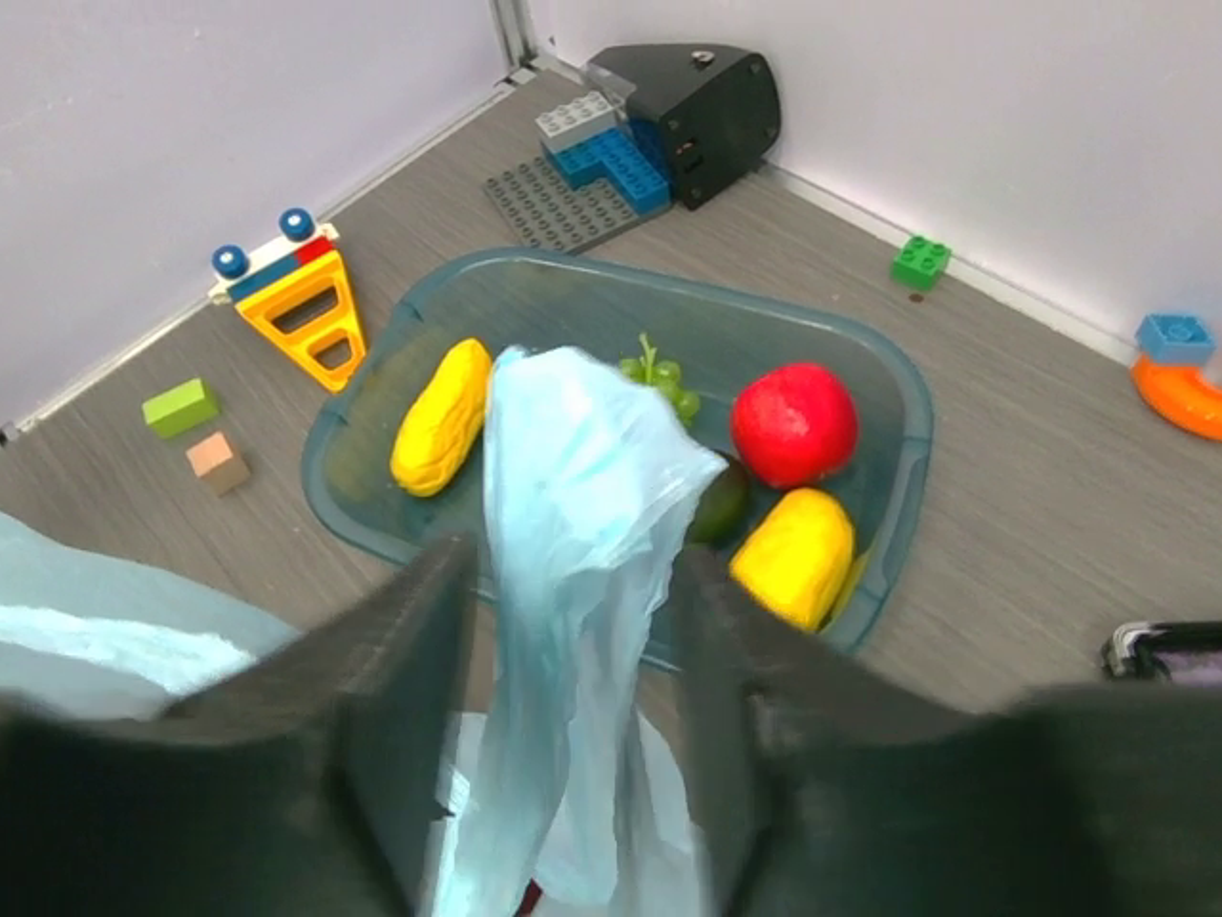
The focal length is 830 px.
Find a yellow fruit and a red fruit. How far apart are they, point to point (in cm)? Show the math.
Yellow fruit: at (438, 430), depth ≈ 57.3 cm
Red fruit: at (793, 425), depth ≈ 49.7 cm
Offset in the image plane ≈ 22.7 cm
Depth offset = 57.3 − 49.7 = 7.6 cm
Straight-line distance = √(offset in the image plane² + depth offset²) = √(22.7² + 7.6²) = 23.9 cm
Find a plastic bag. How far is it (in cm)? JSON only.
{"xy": [602, 472], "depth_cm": 14.6}
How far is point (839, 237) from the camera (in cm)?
66.6
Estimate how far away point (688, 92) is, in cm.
64.9
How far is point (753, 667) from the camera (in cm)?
8.6
